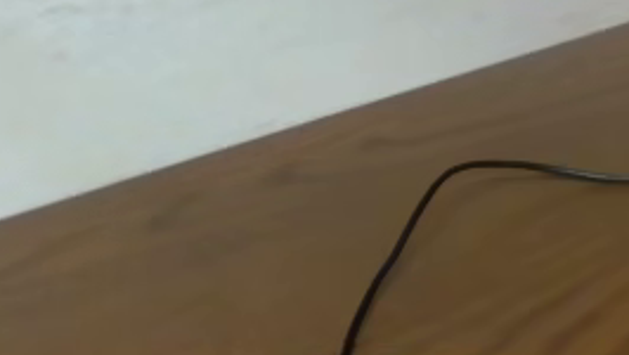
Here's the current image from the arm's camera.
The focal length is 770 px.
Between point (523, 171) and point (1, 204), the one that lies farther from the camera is point (1, 204).
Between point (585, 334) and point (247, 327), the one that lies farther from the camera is point (247, 327).
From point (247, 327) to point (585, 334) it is seventeen centimetres.
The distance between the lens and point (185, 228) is fifty-two centimetres.
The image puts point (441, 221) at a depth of forty-seven centimetres.
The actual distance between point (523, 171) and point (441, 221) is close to seven centimetres.
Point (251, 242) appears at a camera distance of forty-nine centimetres.
